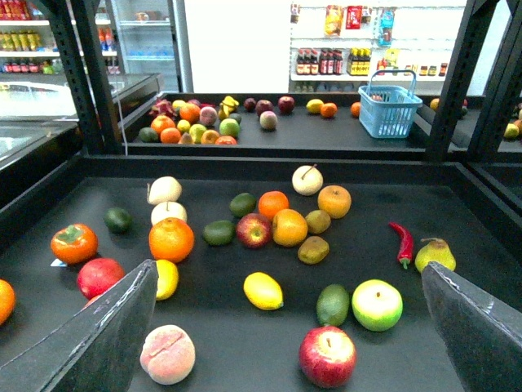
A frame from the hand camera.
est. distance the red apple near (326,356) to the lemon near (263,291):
174 millimetres
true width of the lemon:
88 millimetres
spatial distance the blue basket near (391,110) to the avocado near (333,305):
1003 millimetres
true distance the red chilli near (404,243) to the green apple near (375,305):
248 millimetres
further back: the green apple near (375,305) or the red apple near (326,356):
the green apple
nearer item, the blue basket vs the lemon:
the lemon
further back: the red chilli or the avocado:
the red chilli
